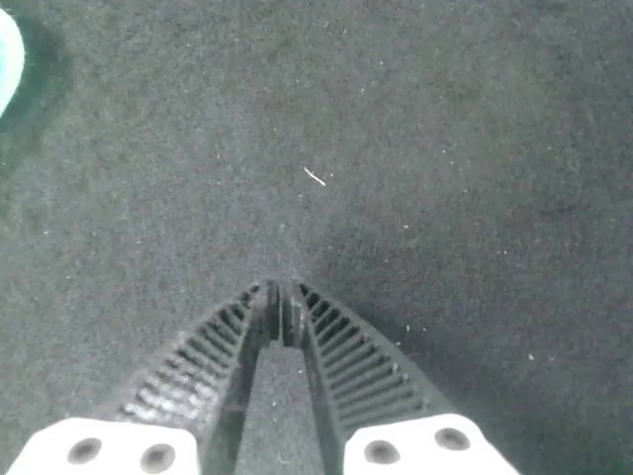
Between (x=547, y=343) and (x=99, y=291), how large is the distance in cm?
14.1

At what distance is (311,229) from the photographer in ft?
0.468

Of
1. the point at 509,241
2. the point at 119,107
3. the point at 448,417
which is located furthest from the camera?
the point at 119,107

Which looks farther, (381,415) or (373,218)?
(373,218)

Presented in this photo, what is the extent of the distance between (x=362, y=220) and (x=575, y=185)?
0.062 metres

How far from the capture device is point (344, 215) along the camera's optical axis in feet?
0.464

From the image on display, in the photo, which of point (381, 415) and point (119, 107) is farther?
point (119, 107)

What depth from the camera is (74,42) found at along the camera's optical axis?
166 mm

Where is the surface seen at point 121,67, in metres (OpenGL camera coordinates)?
(-0.068, 0.058, -0.161)

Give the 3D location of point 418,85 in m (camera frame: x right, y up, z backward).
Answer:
(0.034, 0.046, -0.142)

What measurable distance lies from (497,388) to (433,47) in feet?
0.340

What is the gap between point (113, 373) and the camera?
0.485ft

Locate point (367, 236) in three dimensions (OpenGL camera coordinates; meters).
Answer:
(0.018, -0.002, -0.140)

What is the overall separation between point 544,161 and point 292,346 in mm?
91

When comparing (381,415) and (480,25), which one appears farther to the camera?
(480,25)

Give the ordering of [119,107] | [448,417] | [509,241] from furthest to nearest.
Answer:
[119,107] > [509,241] > [448,417]

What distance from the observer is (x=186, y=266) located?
0.486ft

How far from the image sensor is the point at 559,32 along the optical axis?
137 mm

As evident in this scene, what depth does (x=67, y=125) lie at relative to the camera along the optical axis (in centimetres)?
16.2

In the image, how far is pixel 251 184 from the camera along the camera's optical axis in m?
0.148

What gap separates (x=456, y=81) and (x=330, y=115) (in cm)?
4.0

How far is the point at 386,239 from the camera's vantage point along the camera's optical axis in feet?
0.454

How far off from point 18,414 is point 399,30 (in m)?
0.180
